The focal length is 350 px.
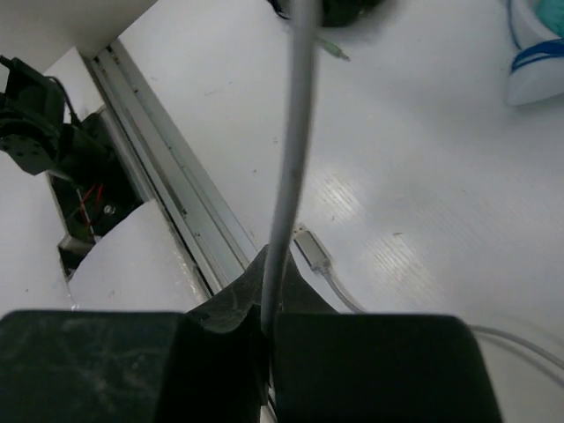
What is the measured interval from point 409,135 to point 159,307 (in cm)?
29.3

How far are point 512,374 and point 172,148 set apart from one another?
406 mm

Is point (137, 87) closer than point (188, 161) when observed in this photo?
No

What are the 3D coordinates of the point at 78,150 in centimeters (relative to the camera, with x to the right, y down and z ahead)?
(-24.6, -6.9, 40.0)

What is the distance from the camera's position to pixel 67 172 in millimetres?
405

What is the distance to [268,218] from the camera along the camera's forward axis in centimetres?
34.2

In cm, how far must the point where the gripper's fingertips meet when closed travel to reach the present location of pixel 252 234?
19.6

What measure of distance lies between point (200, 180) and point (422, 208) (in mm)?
240

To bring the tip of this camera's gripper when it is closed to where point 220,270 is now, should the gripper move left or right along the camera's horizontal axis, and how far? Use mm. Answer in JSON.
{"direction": "left", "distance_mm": 63}

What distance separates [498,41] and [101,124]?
49.4cm

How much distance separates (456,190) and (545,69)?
0.110 meters

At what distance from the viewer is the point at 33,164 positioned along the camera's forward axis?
1.138 ft

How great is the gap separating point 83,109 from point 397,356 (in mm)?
603

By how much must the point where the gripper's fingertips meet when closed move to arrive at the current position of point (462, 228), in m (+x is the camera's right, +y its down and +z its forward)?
(0.143, -0.003, 0.125)

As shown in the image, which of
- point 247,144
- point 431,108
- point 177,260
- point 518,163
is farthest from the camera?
point 247,144

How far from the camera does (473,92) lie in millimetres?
311

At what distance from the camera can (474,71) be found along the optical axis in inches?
12.53

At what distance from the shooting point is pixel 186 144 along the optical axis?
423mm

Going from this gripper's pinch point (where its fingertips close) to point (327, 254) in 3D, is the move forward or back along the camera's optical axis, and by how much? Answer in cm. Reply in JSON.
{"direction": "forward", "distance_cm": 15.8}

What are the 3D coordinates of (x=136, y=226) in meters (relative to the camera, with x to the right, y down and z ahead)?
(-0.174, 0.019, 0.390)

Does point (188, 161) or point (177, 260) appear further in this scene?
point (188, 161)

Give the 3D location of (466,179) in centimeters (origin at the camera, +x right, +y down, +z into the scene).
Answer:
(14.7, -2.5, 28.6)

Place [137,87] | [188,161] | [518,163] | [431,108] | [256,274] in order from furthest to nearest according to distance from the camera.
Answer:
[137,87] → [188,161] → [431,108] → [518,163] → [256,274]

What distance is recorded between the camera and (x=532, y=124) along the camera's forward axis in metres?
0.283

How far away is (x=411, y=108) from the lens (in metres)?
0.328

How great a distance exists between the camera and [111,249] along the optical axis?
0.392 m
